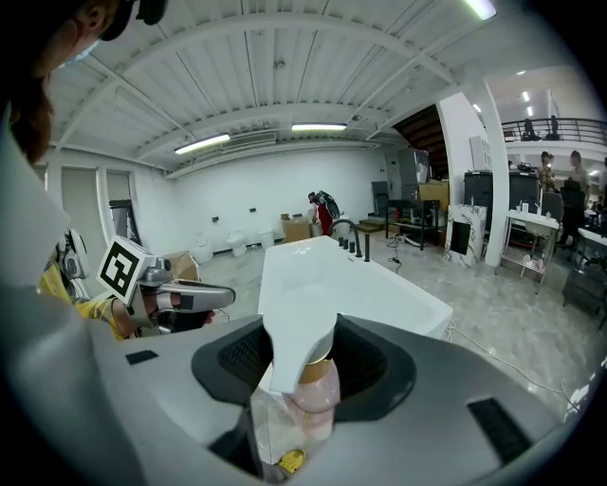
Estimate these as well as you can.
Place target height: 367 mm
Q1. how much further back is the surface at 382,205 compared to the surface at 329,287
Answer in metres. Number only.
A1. 2.93

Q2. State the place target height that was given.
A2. 367 mm

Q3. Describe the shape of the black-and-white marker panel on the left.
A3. The marker panel is flat and square, tilted at an angle.

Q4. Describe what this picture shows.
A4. A fisheye view from a gripper shows a white bathtub in a large showroom-like room, with a pinkish container near the jaws, a marker panel on the left and people in the background.

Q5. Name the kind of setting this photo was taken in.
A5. A large indoor showroom or workshop

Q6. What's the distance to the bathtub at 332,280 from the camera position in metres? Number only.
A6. 1.41

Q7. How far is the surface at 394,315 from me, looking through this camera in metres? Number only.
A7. 0.63

